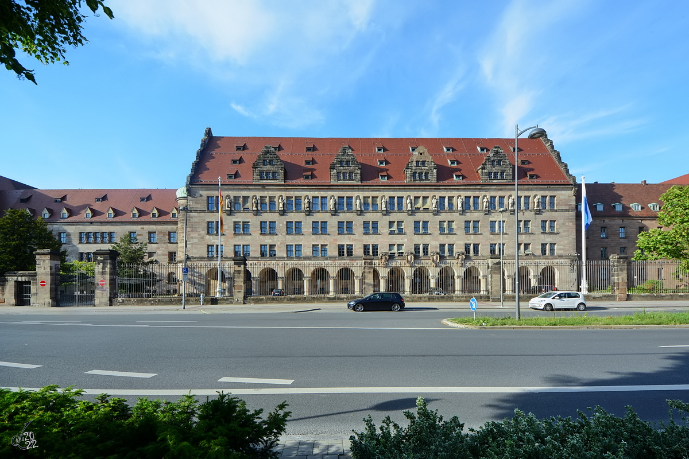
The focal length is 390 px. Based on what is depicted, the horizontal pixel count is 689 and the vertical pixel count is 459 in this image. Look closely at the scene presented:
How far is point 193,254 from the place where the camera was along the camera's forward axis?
46562mm

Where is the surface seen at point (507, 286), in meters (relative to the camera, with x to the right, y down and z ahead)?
(16.11, 5.60, 38.12)

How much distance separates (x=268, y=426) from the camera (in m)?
3.38

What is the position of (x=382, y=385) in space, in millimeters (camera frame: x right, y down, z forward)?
(685, 2850, 7016)

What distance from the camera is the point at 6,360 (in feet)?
30.3

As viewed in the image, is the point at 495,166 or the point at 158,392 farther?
the point at 495,166

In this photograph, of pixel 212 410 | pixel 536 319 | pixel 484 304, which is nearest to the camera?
pixel 212 410

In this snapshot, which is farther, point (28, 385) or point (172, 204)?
point (172, 204)

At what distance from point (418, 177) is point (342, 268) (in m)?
15.1

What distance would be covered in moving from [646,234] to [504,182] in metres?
24.6

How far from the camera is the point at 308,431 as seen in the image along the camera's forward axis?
201 inches

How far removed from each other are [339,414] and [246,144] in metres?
50.9

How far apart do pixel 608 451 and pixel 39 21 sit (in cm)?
770

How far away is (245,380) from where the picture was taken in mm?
7406

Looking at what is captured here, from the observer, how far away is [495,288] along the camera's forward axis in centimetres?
3017

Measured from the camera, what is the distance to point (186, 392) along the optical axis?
21.5 ft

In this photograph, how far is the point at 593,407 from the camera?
5.89 m

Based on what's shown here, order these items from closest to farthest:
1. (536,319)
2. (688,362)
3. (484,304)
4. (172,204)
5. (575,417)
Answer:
(575,417) → (688,362) → (536,319) → (484,304) → (172,204)

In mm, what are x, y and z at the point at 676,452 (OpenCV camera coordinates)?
(2956, 1985, 3428)

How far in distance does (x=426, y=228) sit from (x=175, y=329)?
3758 cm

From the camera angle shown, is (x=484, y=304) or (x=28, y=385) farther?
(x=484, y=304)

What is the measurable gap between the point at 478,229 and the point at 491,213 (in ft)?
8.36

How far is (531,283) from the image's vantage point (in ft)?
145
